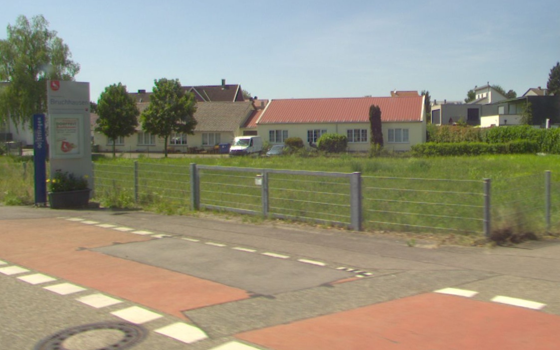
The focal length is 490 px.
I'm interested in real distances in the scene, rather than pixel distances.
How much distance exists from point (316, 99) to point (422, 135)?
51.2 feet

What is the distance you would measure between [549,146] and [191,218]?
128ft

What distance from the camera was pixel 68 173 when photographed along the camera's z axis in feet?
45.9

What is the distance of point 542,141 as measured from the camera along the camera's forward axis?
138 feet

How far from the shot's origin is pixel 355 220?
9173 millimetres

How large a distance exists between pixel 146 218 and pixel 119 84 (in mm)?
49866

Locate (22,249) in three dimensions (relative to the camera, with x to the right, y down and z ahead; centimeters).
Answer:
(-380, 105, 814)

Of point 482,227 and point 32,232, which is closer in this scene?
point 482,227

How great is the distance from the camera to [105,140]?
2774 inches

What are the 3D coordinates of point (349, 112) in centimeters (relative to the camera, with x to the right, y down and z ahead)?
(875, -759, 6085)

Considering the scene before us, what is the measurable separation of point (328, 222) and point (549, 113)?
6350 centimetres

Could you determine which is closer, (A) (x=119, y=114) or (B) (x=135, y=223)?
(B) (x=135, y=223)

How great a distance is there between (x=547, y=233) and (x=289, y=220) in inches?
203

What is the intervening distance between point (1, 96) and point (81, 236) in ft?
156

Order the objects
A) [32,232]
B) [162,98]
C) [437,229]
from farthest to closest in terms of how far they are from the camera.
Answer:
[162,98] > [32,232] > [437,229]

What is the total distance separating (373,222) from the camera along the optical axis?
9.21 metres

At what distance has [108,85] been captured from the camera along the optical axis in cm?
5739

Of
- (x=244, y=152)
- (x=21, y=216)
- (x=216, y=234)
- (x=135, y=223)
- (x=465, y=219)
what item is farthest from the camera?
(x=244, y=152)

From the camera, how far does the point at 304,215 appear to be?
10283 mm

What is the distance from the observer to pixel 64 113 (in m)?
14.0

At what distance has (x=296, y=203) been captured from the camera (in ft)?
41.5

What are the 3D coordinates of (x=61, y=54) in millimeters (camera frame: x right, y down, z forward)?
(-23120, -12529, 56226)

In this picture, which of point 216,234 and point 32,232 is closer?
point 216,234
